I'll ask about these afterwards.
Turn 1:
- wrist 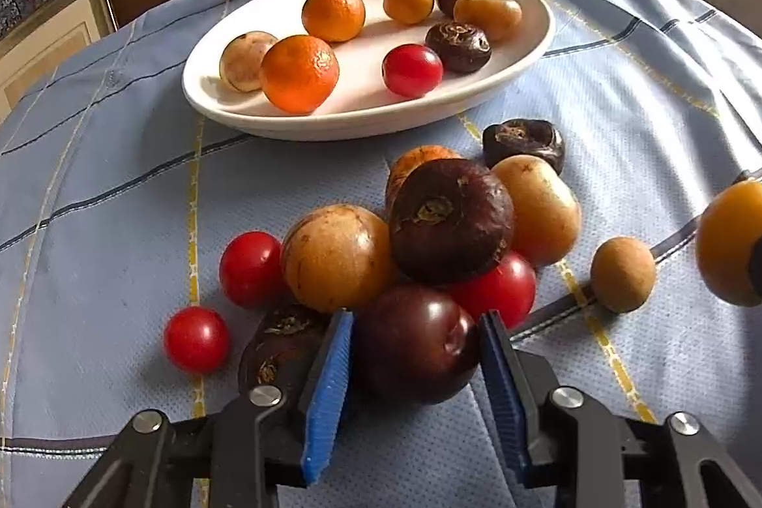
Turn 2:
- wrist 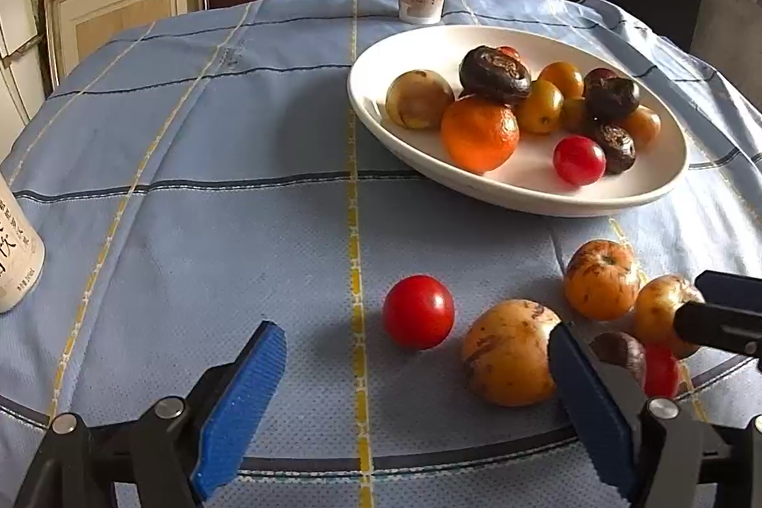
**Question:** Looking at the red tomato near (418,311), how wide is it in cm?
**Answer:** 2.9 cm.

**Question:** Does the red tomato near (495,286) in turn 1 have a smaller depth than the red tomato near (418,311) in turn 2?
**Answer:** Yes.

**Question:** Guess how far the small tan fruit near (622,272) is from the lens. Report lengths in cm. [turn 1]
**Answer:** 13.2 cm.

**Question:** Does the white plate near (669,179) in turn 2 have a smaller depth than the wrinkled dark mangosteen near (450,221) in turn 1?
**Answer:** No.

